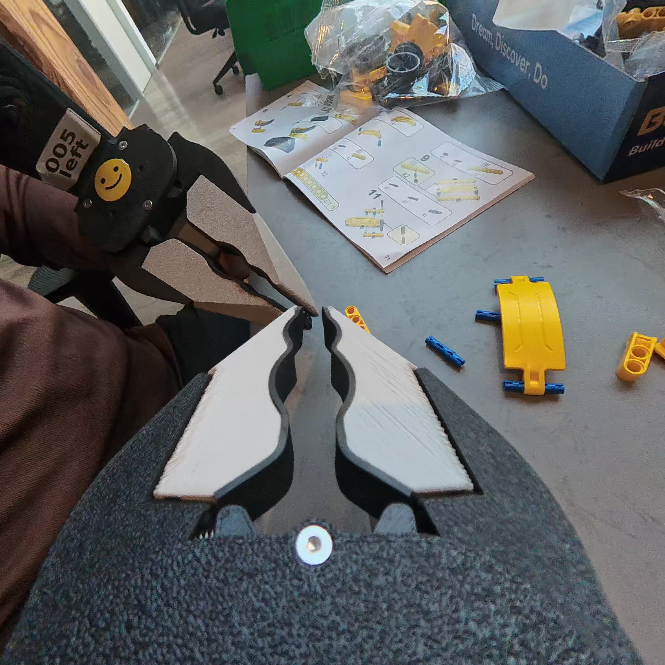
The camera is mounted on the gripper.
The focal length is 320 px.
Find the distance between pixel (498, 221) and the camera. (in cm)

Roughly 22.2 cm.

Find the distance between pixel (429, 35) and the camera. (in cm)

Roughly 30.2 cm.

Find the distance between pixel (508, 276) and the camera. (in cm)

Roughly 19.6 cm.

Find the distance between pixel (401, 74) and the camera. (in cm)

Roughly 29.8 cm.

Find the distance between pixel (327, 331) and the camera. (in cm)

Roughly 13.4 cm.

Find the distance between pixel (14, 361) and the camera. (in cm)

Roughly 20.8 cm.

